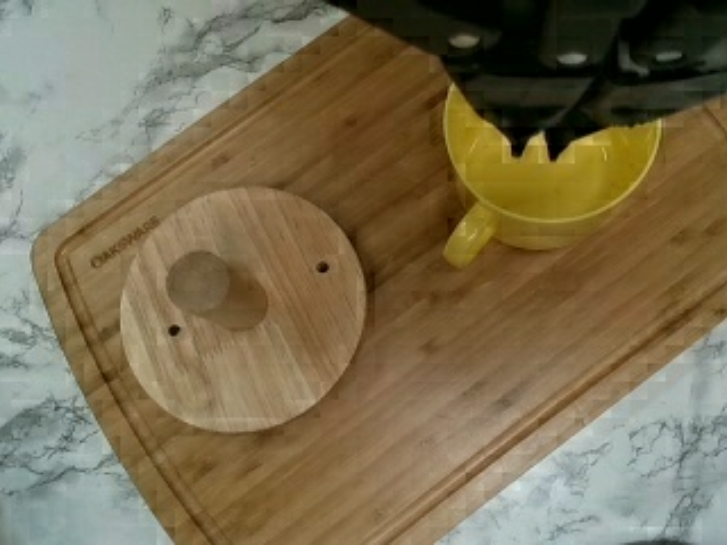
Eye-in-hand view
Tell me the distance between the camera and point (103, 393). -> Point (103, 393) sits about 0.43 m away.
Tell me the distance from the viewpoint to point (403, 455). -> Depth: 0.40 m.
Give me the depth of point (273, 362). -> 0.40 m from the camera.
What is the distance between the camera and point (714, 323)? -> I'd estimate 0.40 m.
what depth is point (421, 357) at -> Roughly 0.41 m.
What is the distance between point (421, 357) and point (273, 362), measured point to point? -> Roughly 0.09 m in a straight line.
does the camera sit more than 0.17 m from point (257, 255) -> yes
